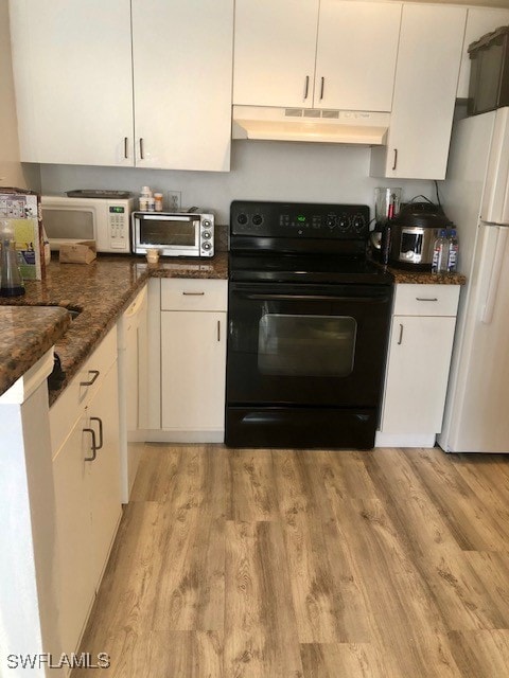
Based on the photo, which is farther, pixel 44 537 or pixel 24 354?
pixel 44 537

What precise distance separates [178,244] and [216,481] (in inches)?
47.6

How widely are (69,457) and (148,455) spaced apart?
1.42 meters

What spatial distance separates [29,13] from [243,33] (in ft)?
3.27

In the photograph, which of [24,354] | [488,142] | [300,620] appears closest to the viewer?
[24,354]

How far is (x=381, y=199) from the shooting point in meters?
3.09

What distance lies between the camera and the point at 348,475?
2.58 m

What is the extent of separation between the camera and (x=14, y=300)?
1845 millimetres

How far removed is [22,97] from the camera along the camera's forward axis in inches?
102

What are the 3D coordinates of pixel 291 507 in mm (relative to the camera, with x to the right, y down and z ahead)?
(156, 723, 2295)

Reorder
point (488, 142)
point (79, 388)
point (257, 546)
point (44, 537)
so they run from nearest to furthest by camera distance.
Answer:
point (44, 537) < point (79, 388) < point (257, 546) < point (488, 142)

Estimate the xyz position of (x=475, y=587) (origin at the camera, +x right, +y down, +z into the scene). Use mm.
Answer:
(778, 875, 1888)

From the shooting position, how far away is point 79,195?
109 inches

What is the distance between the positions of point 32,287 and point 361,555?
5.27 feet

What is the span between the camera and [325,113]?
2.69m

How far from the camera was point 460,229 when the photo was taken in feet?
8.79

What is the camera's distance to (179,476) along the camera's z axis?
2.50 meters

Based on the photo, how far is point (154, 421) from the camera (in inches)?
108

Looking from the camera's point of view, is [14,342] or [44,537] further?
[44,537]

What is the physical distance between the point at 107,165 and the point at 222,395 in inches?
51.3

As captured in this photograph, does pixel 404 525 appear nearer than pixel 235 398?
Yes

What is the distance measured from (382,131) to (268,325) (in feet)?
3.78

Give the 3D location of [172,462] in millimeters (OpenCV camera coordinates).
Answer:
(-403, 605, 2629)
